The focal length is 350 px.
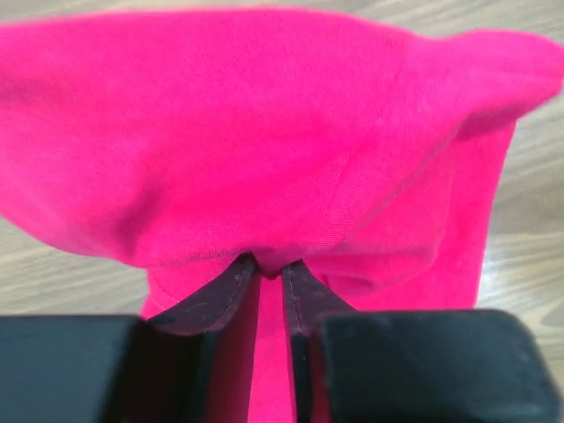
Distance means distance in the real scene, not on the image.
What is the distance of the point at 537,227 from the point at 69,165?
0.836 feet

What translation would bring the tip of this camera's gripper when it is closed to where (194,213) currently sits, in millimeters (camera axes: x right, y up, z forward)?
(-35, 18, 6)

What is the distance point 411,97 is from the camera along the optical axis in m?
0.148

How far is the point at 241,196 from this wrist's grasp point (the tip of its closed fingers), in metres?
0.029

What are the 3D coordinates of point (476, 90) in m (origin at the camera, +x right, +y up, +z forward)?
(0.080, 0.053, 0.143)

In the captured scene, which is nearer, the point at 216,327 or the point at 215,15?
the point at 216,327

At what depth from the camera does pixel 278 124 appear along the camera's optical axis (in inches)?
6.25

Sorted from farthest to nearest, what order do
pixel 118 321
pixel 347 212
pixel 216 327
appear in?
pixel 347 212
pixel 216 327
pixel 118 321

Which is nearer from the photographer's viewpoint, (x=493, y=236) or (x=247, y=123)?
(x=247, y=123)

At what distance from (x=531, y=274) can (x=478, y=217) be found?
5.5cm

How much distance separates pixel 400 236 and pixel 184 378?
126mm

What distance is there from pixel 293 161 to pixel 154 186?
6.4cm

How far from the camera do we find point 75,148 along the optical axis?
160mm

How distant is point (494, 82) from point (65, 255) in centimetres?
25.4

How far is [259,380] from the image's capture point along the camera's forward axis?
20.0 centimetres

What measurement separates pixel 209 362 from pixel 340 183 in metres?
0.104

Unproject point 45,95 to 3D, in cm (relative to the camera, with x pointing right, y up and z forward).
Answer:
(-11.4, 5.8, 16.3)

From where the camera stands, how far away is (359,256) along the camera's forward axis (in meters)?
0.168

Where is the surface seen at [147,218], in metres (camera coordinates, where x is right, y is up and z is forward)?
(-0.063, -0.001, 0.159)

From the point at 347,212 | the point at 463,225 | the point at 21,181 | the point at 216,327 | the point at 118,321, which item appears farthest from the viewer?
the point at 463,225

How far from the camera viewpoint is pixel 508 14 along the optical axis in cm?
19.5

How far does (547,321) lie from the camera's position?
206 mm

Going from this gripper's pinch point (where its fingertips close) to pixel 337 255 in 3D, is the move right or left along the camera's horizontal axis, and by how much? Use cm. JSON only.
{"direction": "right", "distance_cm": 3.2}

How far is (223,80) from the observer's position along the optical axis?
0.162 meters

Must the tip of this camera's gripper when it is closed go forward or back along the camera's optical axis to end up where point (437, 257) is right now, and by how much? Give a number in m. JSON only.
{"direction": "forward", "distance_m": 0.043}

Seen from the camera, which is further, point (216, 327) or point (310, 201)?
point (310, 201)

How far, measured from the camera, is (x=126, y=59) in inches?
6.52
